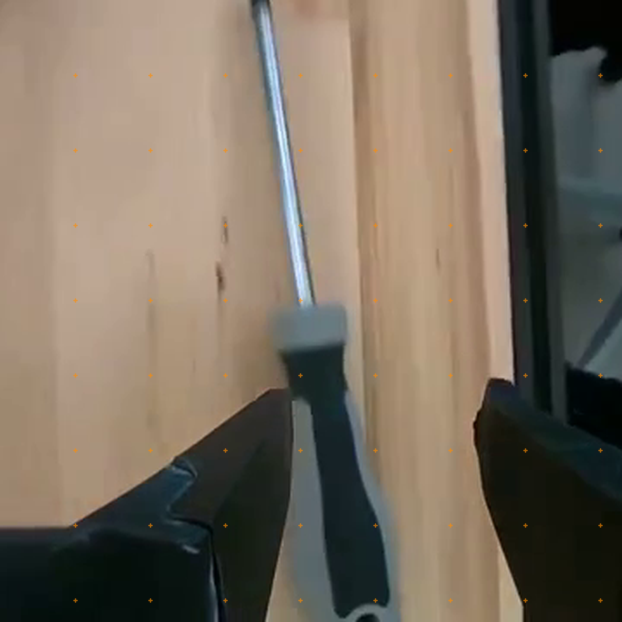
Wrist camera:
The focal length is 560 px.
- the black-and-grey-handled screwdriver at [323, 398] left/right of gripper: Left
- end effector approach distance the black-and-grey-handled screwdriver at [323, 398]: 5.0 cm
